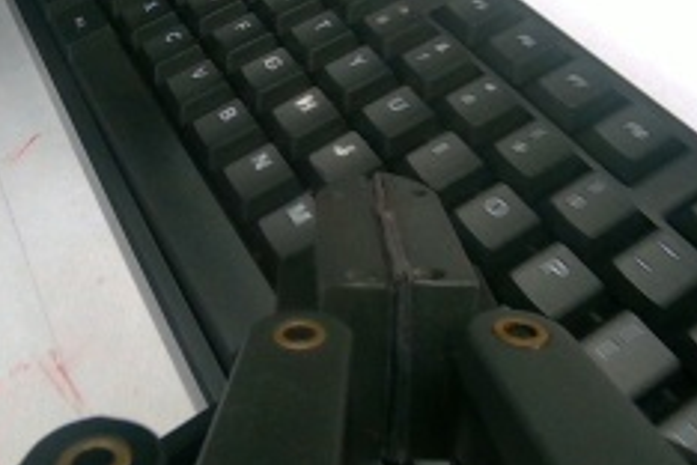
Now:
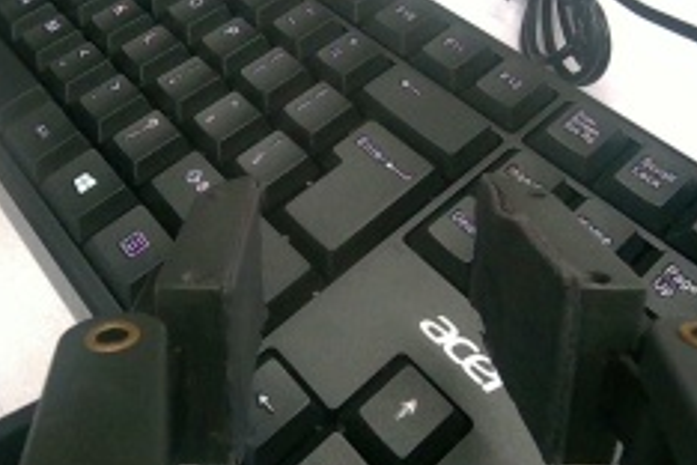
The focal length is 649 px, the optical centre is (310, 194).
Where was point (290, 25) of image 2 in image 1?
[644, 267]
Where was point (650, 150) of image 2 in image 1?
out of view
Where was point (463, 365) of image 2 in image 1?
out of view
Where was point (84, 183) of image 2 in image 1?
out of view
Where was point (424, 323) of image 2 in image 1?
out of view
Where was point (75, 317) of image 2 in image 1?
out of view
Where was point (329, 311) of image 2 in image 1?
out of view
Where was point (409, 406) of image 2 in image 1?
out of view
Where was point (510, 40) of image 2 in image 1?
out of view
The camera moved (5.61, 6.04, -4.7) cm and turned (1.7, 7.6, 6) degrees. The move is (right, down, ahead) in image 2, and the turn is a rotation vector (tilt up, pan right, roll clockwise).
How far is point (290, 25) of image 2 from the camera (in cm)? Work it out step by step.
Same point in image 1: (644, 267)
Lens distortion: small
Without the rotation = (644, 267) rotated by (-1.7, -7.6, -6) degrees = (549, 253)
Parallax in x = 549 - 290 = 259 px
Pixels from centre = 549 - 310 = 239 px
Depth = (focal length * move right - pixels from centre * move ahead) / parallax = (649 * 5.61 - 239 * (-4.7)) / 259 = (3640.89 - (-1123.3)) / 259 = 4764.19 / 259 = 18.4 cm
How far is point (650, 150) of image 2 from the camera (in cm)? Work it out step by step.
Same point in image 1: out of view, so can't triangulate
Estimated depth: about 14.9 cm
